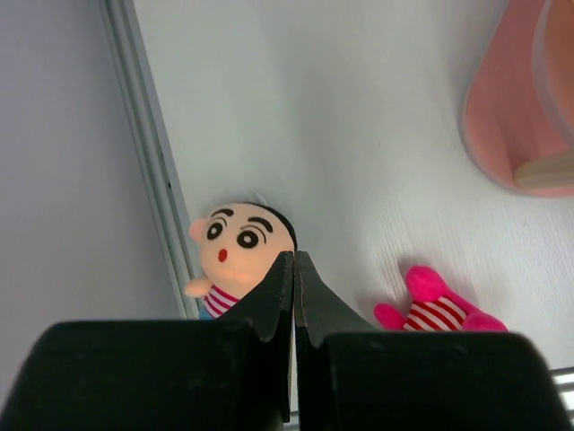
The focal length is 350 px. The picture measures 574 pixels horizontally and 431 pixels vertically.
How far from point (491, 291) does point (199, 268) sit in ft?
1.21

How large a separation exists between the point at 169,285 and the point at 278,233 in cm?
22.9

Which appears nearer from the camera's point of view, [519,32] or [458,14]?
[519,32]

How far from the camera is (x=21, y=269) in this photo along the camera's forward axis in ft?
1.05

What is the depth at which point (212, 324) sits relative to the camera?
0.03 m

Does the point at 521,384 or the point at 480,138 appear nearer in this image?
the point at 521,384

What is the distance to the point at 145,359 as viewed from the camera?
3.2 centimetres

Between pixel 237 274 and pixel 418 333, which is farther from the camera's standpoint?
pixel 237 274

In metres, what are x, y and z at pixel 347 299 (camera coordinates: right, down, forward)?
(0.070, 0.104, 0.436)

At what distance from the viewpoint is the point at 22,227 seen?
33.2 centimetres

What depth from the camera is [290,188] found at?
44.9 cm

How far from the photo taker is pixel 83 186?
0.42m

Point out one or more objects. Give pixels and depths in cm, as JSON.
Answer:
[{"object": "pink toy", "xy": [439, 305], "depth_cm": 36.7}]

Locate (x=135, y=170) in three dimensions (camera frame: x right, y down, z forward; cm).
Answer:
(-23.0, -6.8, 51.5)

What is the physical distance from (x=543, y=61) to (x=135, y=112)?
499mm

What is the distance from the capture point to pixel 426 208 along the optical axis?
0.41m

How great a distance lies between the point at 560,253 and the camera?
1.264 ft

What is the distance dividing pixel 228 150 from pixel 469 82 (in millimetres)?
305
